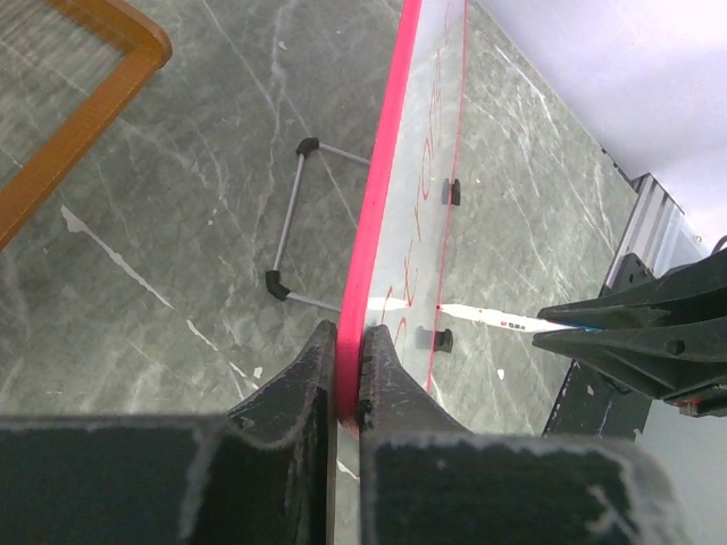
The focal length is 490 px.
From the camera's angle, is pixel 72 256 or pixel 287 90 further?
pixel 287 90

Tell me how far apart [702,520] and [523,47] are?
68.2 cm

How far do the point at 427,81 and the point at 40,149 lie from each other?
0.269 metres

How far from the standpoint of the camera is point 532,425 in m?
0.480

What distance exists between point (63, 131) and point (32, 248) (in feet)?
0.275

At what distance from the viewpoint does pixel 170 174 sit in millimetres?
377

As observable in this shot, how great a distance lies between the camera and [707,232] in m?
0.770

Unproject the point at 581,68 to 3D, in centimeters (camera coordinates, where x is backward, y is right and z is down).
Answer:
(-71.6, 32.3, -30.2)

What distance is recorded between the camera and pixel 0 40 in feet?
1.146

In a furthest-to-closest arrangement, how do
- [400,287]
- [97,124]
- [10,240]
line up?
1. [97,124]
2. [10,240]
3. [400,287]

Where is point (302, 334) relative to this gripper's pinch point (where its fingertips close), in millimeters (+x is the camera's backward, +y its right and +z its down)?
(-241, -46, 31)

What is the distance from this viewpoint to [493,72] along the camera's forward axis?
64.1 cm

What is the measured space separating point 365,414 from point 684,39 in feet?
2.466

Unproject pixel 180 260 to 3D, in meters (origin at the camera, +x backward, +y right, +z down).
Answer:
(-0.361, -0.134, -0.009)

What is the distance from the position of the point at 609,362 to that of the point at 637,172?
1.963 feet

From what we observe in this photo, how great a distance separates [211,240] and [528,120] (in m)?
0.465

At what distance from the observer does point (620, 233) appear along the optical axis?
0.671 metres

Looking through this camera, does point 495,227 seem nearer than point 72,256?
No

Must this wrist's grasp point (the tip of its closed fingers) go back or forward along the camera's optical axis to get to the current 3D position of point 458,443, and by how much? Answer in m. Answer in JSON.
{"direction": "back", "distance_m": 0.116}

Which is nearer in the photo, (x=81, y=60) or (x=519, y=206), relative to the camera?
(x=81, y=60)

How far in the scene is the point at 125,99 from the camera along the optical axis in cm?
36.4

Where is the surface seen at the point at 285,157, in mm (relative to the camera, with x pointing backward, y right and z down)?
(-433, -68, -101)

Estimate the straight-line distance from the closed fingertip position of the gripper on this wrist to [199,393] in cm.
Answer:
23.0

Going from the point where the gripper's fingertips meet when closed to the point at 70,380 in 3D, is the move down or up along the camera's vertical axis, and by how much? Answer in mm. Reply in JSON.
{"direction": "down", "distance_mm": 49}

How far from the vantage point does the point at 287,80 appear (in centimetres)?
46.0

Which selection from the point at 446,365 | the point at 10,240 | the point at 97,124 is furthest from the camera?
the point at 446,365

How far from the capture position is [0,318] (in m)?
0.299
